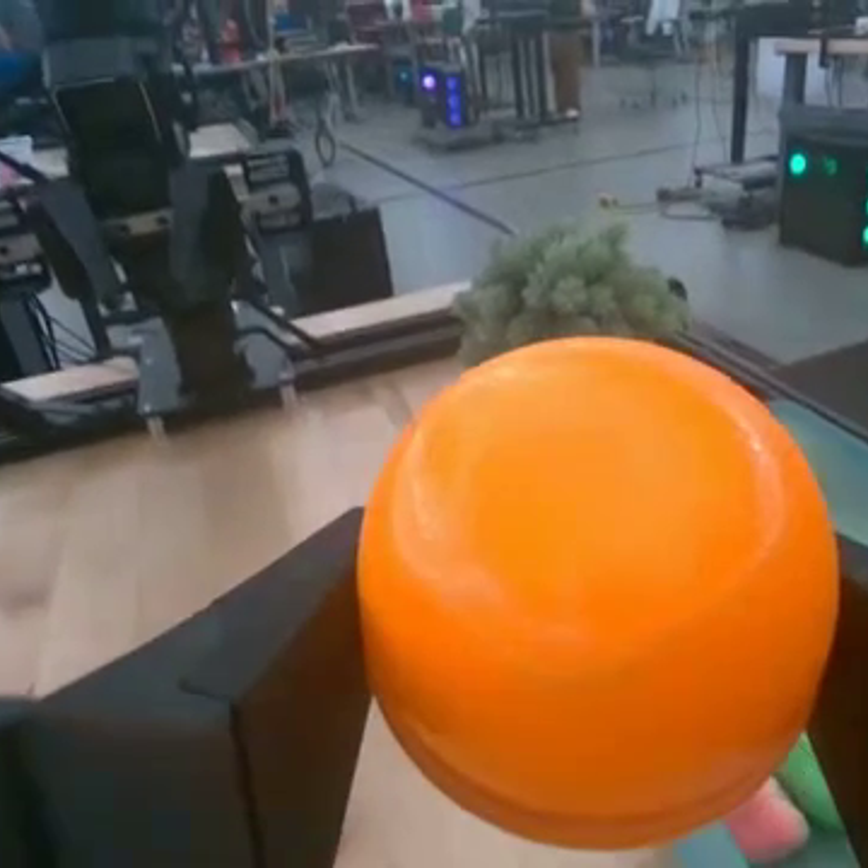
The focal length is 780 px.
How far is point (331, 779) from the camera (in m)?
0.09
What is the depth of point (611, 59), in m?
5.79
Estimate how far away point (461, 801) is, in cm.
8.7
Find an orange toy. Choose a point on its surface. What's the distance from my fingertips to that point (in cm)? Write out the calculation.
Where the fingertips would meet: pixel (572, 561), depth ≈ 10.9 cm
Orange toy: pixel (599, 546), depth ≈ 7.8 cm
Forward = object depth − fingertip depth = 7.8 − 10.9 = -3.1 cm
Right of the fingertips ≈ 0.0 cm
Down from the fingertips ≈ -0.7 cm
Distance = √(forward² + right² + down²) = √((-3.1)² + 0.0² + (-0.7)²) = 3.2 cm
